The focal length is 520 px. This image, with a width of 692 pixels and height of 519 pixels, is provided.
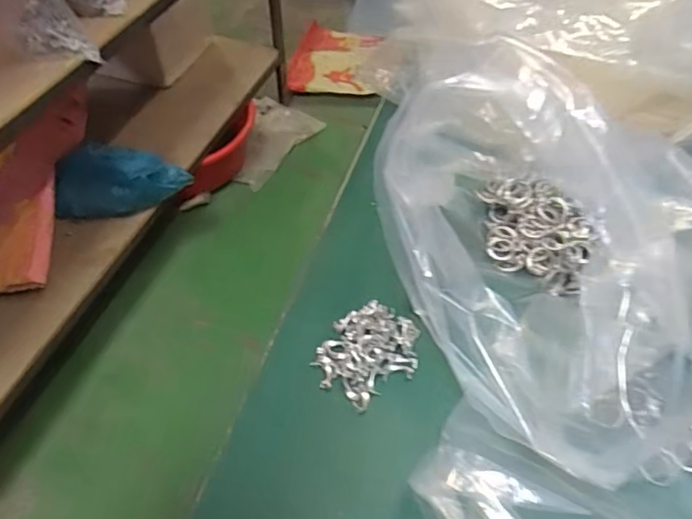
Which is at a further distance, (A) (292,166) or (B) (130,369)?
(A) (292,166)

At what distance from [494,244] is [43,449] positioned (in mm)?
1028

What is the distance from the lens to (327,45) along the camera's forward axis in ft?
6.517

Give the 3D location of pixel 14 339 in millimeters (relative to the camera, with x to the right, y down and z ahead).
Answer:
(-644, 157, 983)

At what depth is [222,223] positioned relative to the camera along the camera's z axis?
140.5 cm

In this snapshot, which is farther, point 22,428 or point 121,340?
point 121,340

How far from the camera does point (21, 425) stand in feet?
3.472

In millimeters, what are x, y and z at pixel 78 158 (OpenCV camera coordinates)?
(-560, -211, 1065)

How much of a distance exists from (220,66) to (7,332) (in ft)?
3.132

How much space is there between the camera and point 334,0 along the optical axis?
77.28 inches

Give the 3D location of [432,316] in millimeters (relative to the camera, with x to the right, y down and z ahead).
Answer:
(56, 37, 342)

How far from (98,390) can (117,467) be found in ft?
0.570

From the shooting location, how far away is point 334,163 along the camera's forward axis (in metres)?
1.583

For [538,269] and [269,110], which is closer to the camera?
[538,269]

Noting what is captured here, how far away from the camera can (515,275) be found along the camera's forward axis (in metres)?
0.415

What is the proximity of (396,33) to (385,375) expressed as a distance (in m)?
0.353

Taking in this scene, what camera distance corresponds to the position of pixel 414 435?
0.340 m

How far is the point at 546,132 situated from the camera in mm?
255

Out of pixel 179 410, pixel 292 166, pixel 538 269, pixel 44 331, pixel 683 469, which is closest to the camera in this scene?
pixel 683 469

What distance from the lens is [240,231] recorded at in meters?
1.413

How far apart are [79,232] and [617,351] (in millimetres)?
1089

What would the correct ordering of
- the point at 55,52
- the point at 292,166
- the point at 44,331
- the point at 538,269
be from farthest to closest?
the point at 292,166
the point at 44,331
the point at 55,52
the point at 538,269

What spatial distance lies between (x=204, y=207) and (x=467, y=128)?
40.83 inches
